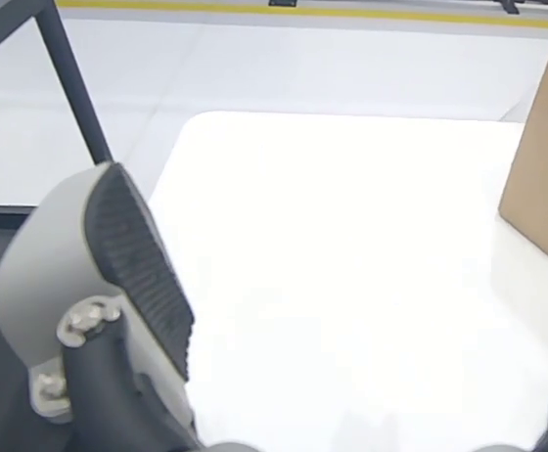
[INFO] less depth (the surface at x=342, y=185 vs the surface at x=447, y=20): the surface at x=342, y=185
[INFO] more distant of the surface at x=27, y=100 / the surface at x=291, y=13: the surface at x=291, y=13
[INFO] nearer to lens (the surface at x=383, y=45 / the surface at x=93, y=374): the surface at x=93, y=374
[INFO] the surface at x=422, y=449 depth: 27 cm
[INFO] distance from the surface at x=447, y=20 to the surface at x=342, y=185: 202 cm
